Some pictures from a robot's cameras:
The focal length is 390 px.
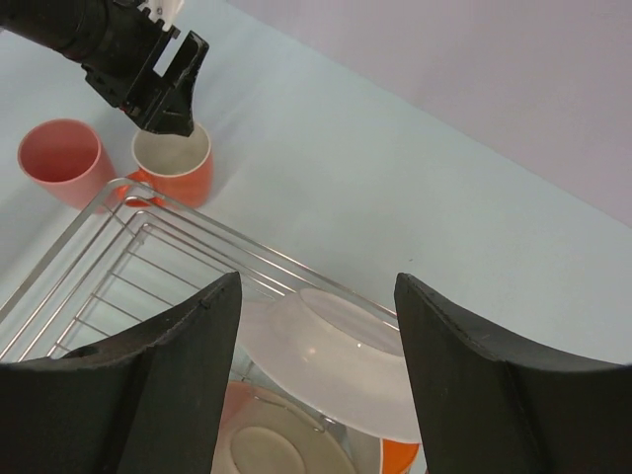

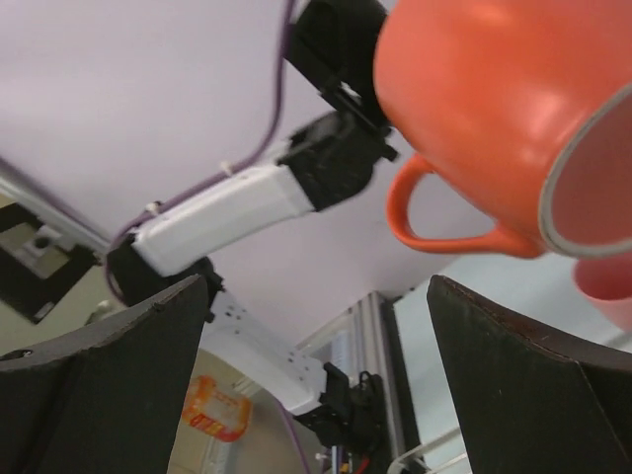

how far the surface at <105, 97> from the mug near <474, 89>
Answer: 689 mm
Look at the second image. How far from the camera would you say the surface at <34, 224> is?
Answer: 776 mm
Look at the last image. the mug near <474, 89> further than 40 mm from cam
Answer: yep
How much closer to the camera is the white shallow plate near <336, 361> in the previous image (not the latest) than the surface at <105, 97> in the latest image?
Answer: 355 mm
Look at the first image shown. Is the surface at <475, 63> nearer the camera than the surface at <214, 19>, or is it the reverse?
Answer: the surface at <475, 63>
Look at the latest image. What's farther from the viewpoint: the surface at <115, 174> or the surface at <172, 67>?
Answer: the surface at <115, 174>
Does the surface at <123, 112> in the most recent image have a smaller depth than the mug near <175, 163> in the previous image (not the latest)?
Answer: nope
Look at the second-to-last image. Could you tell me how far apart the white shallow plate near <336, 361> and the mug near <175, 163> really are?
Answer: 333 mm
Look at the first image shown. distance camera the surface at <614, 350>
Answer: 523 mm
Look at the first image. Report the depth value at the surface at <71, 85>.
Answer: 538 mm
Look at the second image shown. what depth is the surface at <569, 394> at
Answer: 66 mm
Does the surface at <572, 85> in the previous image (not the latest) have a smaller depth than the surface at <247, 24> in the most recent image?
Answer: yep
